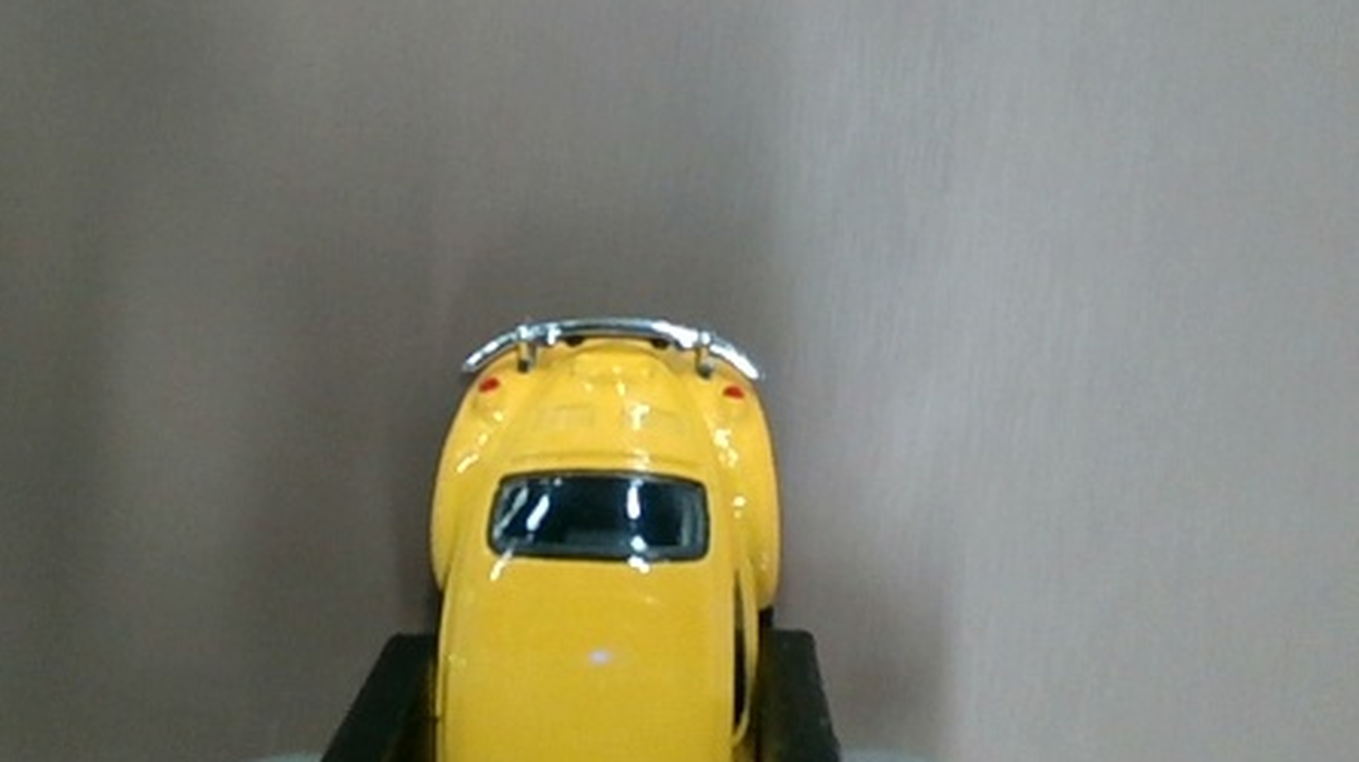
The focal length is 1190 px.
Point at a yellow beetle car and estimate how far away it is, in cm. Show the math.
Pixel: (604, 504)
Edge pixels: (440, 641), (757, 648)
Span in the image = √((757 - 440)² + (648 - 641)²) = 317 px
Actual span ≈ 3.6 cm
Distance from the camera = focal length × actual span / span in the image = 1190 × 3.6 / 317 = 13.5 cm
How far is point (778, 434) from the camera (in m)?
0.170
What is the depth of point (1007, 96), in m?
0.169
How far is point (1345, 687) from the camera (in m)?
0.166
